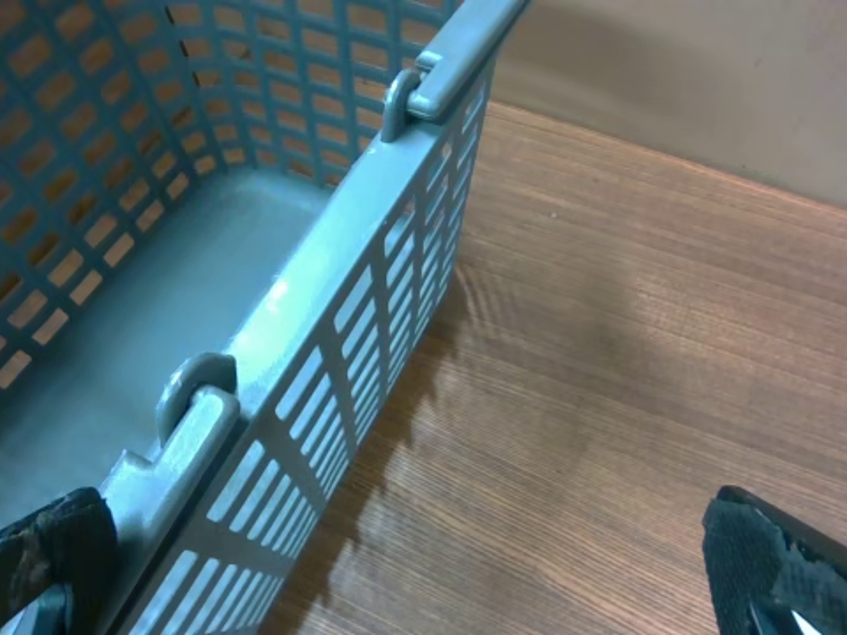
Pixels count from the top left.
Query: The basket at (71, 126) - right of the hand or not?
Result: No
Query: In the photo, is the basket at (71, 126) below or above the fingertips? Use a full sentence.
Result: In the photo, the basket at (71, 126) is above the fingertips.
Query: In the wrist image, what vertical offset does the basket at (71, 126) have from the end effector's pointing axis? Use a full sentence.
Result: The TCP, moving up or down in the tool frame to center on the basket at (71, 126), needs to go 2 centimeters up.
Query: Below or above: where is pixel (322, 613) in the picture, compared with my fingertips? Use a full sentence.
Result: Pixel (322, 613) appears below the fingertips in the picture.
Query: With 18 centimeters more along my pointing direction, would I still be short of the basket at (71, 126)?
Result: Yes
